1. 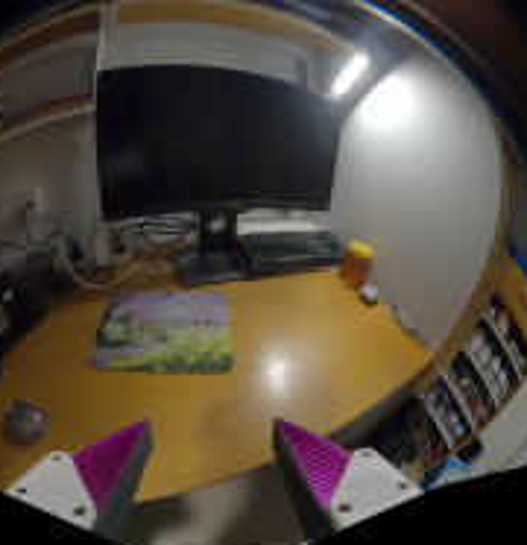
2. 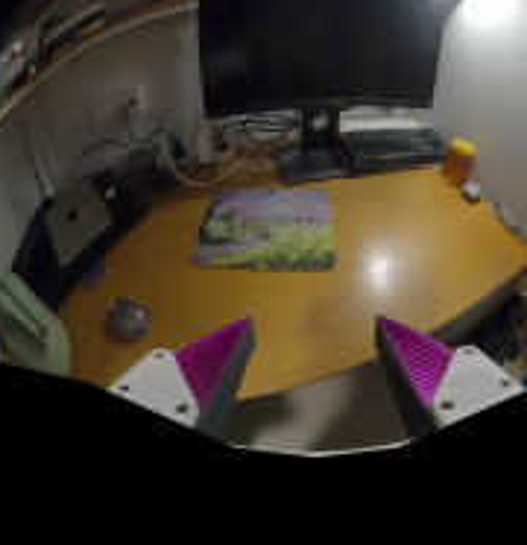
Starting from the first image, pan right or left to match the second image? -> Left.
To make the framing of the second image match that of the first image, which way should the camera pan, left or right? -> Right.
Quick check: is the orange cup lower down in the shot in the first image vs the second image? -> Yes.
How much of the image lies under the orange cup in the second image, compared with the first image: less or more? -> More.
